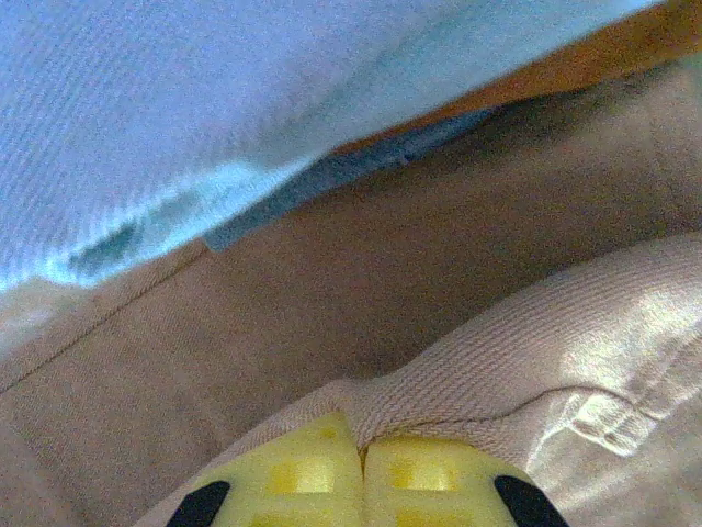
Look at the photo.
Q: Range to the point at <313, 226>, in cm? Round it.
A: 18 cm.
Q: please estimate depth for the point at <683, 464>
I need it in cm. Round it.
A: 16 cm.
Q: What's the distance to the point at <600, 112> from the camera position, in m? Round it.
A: 0.16 m.
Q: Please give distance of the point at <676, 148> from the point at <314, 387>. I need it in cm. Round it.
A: 17 cm.
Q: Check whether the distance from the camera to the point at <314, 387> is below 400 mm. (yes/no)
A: Yes.
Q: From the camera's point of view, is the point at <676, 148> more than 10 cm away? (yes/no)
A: Yes.
